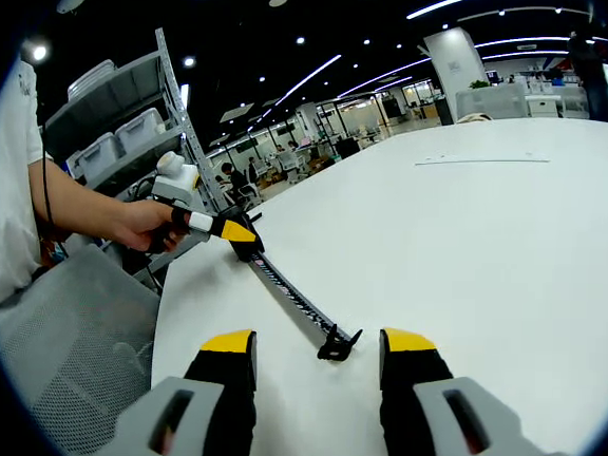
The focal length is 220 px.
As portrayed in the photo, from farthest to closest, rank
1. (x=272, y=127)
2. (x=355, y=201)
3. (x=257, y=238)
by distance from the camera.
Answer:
(x=272, y=127)
(x=355, y=201)
(x=257, y=238)

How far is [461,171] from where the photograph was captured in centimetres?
29.8

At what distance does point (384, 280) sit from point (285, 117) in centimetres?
597.8

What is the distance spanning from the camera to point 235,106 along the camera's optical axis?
471.3 centimetres

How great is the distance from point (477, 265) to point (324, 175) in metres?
0.624

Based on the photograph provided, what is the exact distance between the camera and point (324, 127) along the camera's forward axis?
5321 millimetres

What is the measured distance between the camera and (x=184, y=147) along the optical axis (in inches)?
53.66

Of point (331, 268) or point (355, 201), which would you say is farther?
point (355, 201)

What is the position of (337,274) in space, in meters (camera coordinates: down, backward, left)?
(0.046, -0.214, -0.032)

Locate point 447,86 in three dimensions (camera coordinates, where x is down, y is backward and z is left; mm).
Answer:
(-3182, -3447, -3115)

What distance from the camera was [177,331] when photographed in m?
0.232

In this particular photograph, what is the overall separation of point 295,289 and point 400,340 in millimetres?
129

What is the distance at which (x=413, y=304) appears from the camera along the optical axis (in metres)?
0.140

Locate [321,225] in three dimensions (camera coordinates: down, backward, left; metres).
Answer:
(-0.004, -0.349, -0.027)

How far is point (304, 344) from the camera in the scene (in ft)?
0.496

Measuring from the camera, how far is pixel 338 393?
104mm

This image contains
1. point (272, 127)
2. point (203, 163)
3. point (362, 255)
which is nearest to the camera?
point (362, 255)

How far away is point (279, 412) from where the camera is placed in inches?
4.08

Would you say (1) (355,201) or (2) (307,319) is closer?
(2) (307,319)

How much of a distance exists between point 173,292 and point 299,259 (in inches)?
10.59

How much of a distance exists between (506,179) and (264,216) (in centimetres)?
51.6

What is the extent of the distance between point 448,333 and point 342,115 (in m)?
5.829
